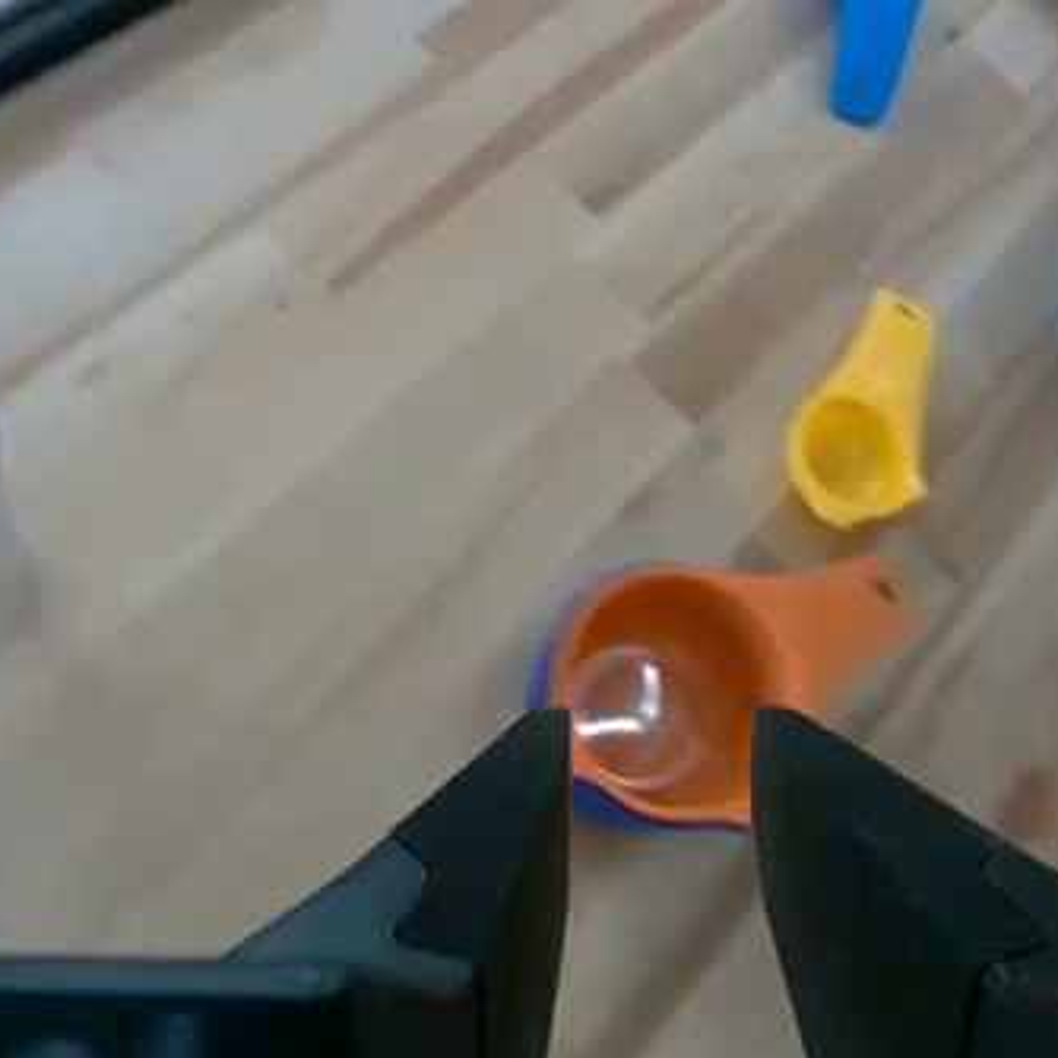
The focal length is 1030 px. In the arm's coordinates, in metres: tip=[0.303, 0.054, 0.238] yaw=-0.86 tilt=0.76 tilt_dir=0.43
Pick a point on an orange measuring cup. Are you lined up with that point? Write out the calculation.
Orange measuring cup: pixel (688, 644)
Where the gripper would land, going straight down: (421, 908)
Error right in the image ~ 0.086 m
Error up in the image ~ 0.087 m
Image right, in the arm's axes = (cos(yaw), sin(yaw)) = (cos(-0.86), sin(-0.86)) = (0.652, -0.758)
Image up, in the arm's axes = (-sin(yaw), cos(yaw)) = (0.758, 0.652)
Move = error right * image right + error up * image up = 0.086 * (0.652, -0.758) + 0.087 * (0.758, 0.652) = (0.122, -0.008) m
New position = tip + move = (0.303, 0.054) + (0.122, -0.008) = (0.425, 0.046) m
Distance to move = sqrt(0.122**2 + (-0.008)**2) = 0.122 m
Lined up (within 0.02 m)? 0.122 >= 0.02, so no
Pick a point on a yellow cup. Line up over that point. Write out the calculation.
Yellow cup: pixel (860, 426)
Where the gripper would land, going straight down: (421, 908)
Error right in the image ~ 0.166 m
Error up in the image ~ 0.188 m
Image right, in the arm's axes = (cos(yaw), sin(yaw)) = (cos(-0.86), sin(-0.86)) = (0.652, -0.758)
Image up, in the arm's axes = (-sin(yaw), cos(yaw)) = (0.758, 0.652)
Move = error right * image right + error up * image up = 0.166 * (0.652, -0.758) + 0.188 * (0.758, 0.652) = (0.251, -0.003) m
New position = tip + move = (0.303, 0.054) + (0.251, -0.003) = (0.554, 0.051) m
Distance to move = sqrt(0.251**2 + (-0.003)**2) = 0.251 m
Lined up before moving (within 0.02 m)? 0.251 >= 0.02, so no
